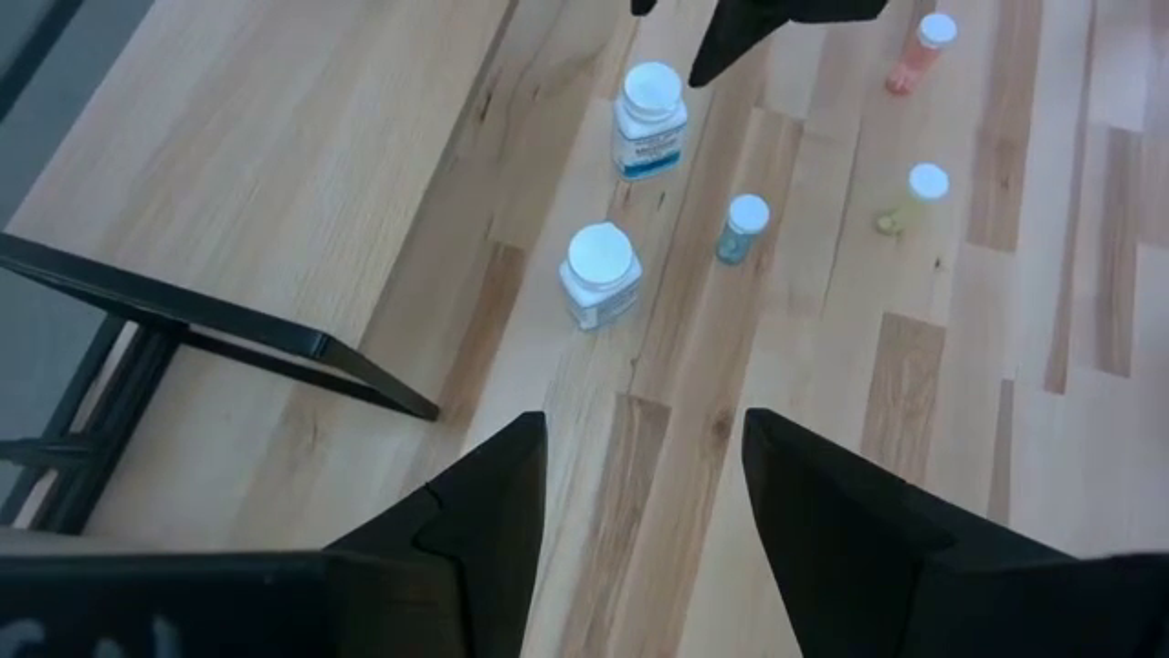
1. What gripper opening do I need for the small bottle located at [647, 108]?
5 cm
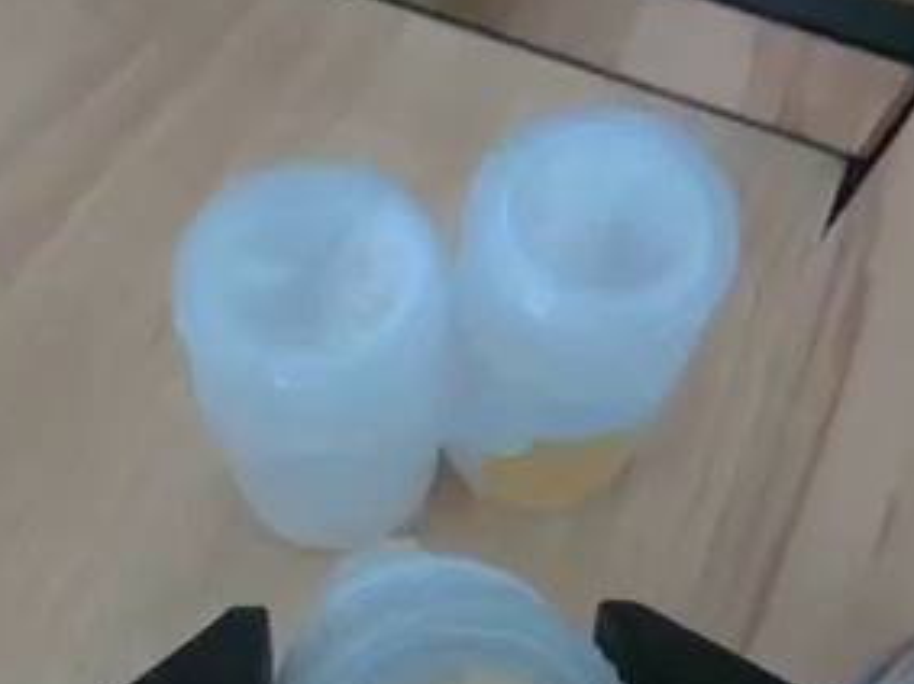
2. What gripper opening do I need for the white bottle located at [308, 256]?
3 cm
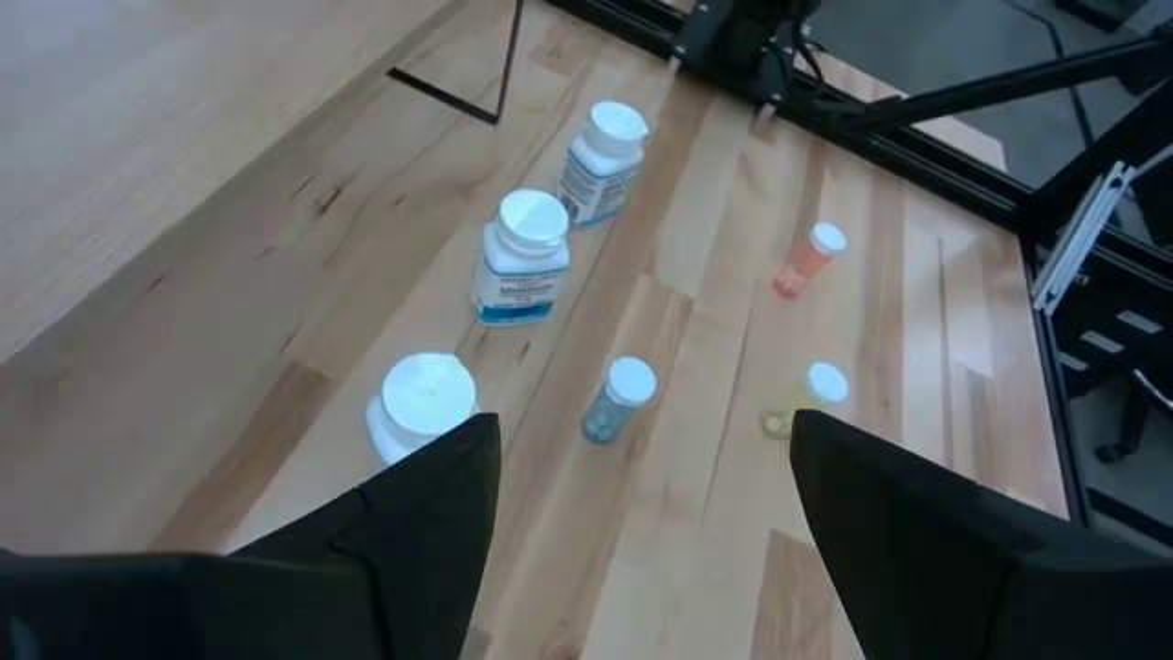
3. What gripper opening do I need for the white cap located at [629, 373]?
3 cm
